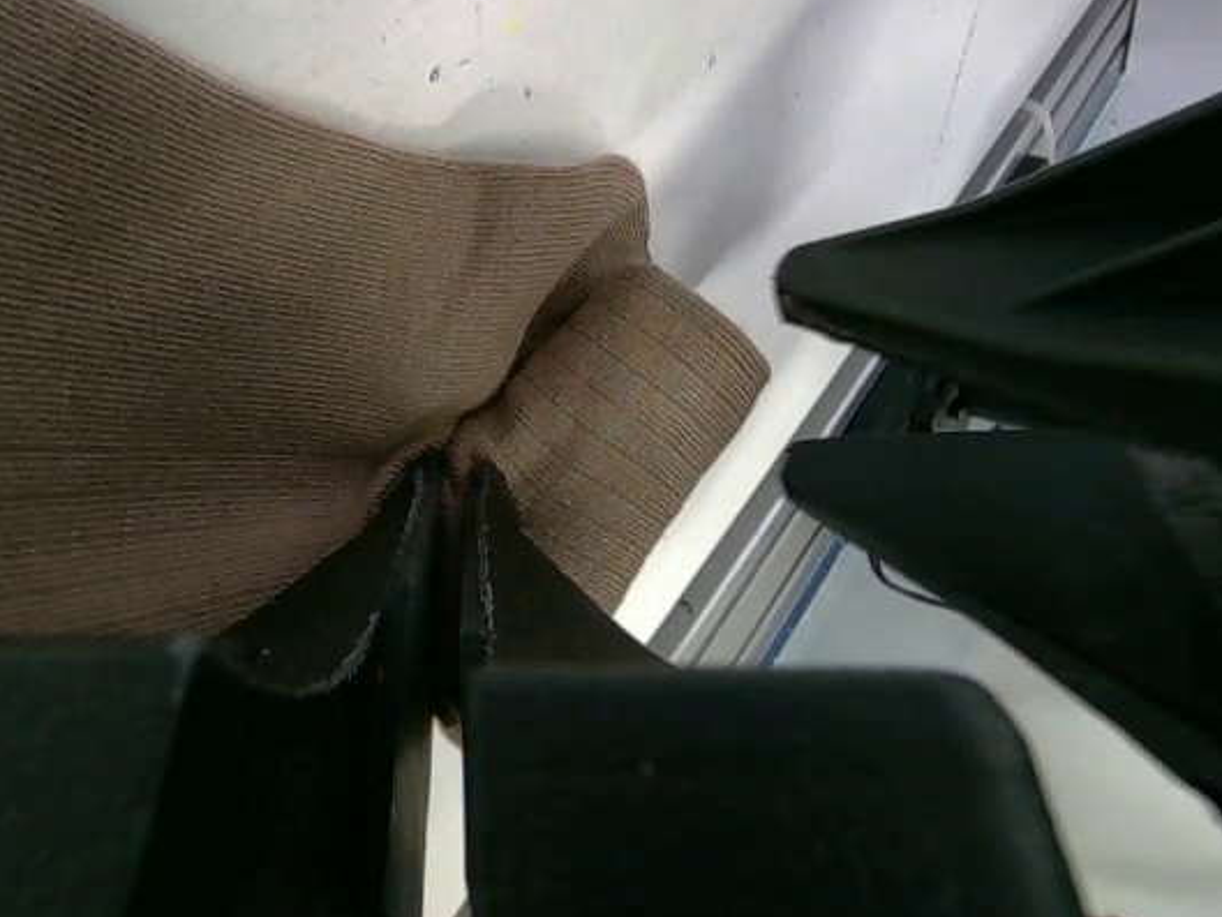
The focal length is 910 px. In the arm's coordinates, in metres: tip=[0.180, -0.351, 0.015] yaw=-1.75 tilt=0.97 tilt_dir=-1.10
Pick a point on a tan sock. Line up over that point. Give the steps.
Tan sock: pixel (114, 329)
Spot straight below the gripper: (428, 470)
Gap right in the picture ~ -0.051 m
Gap up in the picture ~ 0.037 m
Picture right, in the arm's axes = (cos(yaw), sin(yaw)) = (cos(-1.75), sin(-1.75)) = (-0.178, -0.984)
Picture up, in the arm's axes = (-sin(yaw), cos(yaw)) = (0.984, -0.178)
Move = gap right * picture right + gap up * picture up = -0.051 * (-0.178, -0.984) + 0.037 * (0.984, -0.178) = (0.045, 0.044) m
Target = tip + move = (0.180, -0.351) + (0.045, 0.044) = (0.225, -0.307) m
Distance to move = sqrt(0.045**2 + 0.044**2) = 0.063 m
Lined up before the move (within 0.02 m)? 0.063 >= 0.02, so no
